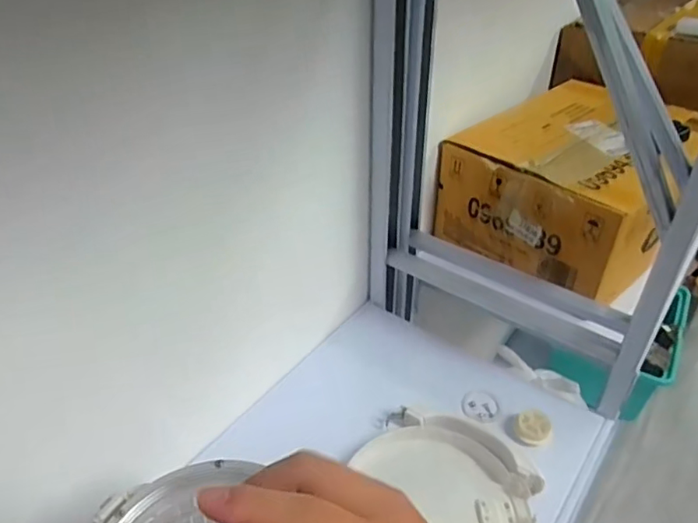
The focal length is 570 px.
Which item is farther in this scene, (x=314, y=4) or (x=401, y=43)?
(x=401, y=43)

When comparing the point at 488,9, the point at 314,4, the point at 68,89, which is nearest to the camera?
the point at 68,89

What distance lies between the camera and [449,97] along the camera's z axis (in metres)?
1.28

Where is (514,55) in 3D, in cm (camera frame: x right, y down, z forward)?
(34.9, -43.5, 119.3)

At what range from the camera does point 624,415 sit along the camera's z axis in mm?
1645

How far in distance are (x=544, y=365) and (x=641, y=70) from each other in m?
1.23

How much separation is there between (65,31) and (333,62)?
28.9 cm

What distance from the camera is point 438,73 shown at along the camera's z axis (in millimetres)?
1272

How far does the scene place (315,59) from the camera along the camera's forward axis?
665 mm

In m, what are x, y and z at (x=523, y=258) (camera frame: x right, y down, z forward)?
(0.292, -0.005, 0.950)

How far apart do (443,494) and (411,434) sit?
0.09 meters

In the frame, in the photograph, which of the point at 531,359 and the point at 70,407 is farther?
the point at 531,359

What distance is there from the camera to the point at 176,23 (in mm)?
590

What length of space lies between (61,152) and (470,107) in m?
0.93

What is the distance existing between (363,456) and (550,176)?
0.52 m

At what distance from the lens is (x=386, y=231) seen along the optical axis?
0.88 meters

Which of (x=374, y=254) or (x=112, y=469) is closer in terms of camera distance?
(x=112, y=469)

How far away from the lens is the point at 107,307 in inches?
24.78

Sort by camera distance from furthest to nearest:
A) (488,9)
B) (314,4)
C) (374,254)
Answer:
(488,9), (374,254), (314,4)

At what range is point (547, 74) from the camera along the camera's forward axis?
1276mm

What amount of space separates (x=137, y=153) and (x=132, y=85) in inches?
2.77

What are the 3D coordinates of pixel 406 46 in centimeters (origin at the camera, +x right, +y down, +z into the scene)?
(7.4, -27.8, 73.0)

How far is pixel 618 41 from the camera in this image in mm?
596
